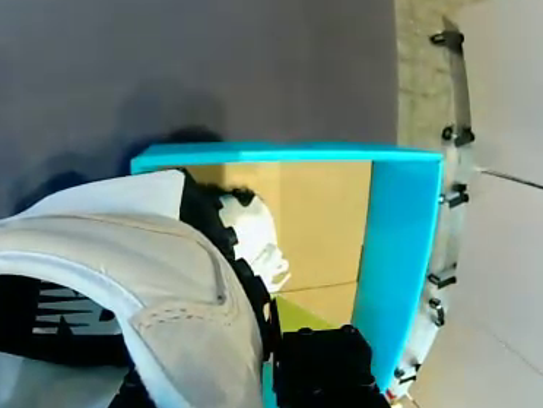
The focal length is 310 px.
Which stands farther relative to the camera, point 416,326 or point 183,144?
point 416,326

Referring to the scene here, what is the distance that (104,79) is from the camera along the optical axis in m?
0.306

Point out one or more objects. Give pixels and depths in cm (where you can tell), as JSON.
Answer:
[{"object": "shoe", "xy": [57, 310]}, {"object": "shoebox", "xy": [399, 250], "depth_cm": 37.0}]

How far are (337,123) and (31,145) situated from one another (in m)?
0.408

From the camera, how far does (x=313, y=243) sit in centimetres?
43.0

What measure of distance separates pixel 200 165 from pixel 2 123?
0.933 feet

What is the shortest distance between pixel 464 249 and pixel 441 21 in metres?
1.234

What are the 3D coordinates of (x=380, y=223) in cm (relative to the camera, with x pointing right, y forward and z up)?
(15.1, 41.0, -2.7)

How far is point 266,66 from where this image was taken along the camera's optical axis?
1.158ft

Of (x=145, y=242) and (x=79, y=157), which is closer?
(x=145, y=242)

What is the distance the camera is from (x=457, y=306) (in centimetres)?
153.7

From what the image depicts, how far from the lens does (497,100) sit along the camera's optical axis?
3.493 feet

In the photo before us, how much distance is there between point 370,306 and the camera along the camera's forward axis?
437 millimetres

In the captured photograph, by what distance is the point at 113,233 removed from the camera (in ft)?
0.281

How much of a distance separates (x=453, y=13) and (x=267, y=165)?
1634mm

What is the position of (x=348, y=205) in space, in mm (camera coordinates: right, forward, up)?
(109, 427, -3)

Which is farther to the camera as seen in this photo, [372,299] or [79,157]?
[372,299]

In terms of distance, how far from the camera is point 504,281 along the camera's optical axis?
3.814ft
